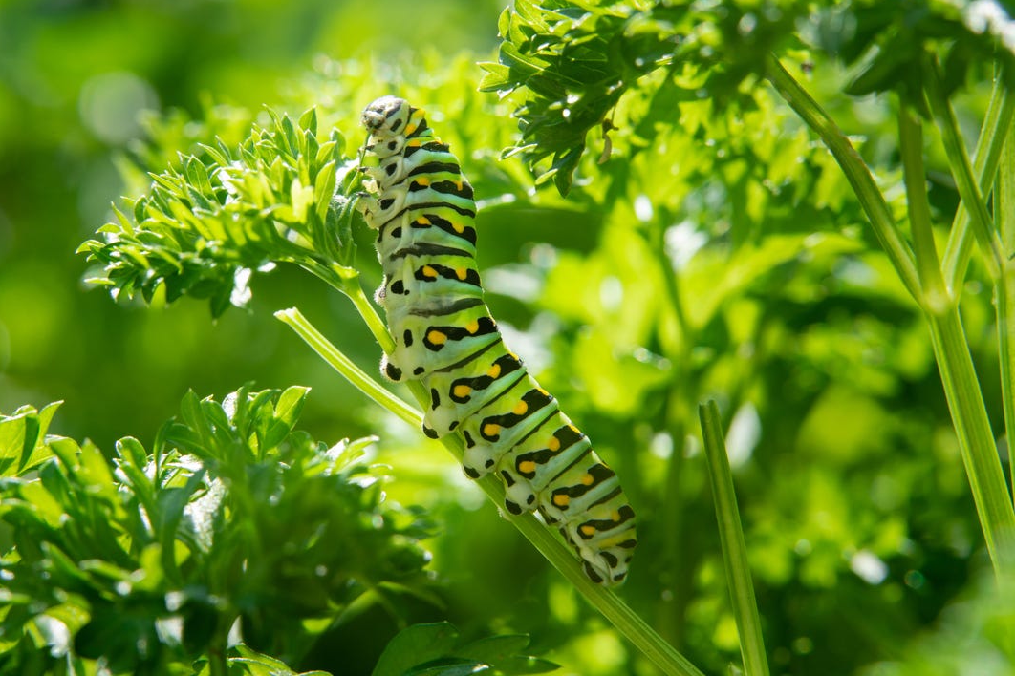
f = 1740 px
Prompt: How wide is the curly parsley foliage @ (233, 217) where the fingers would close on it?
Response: 1.2cm

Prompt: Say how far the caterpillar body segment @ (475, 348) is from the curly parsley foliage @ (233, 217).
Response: 2.4cm

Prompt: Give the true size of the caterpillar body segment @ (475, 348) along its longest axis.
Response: 4.5cm

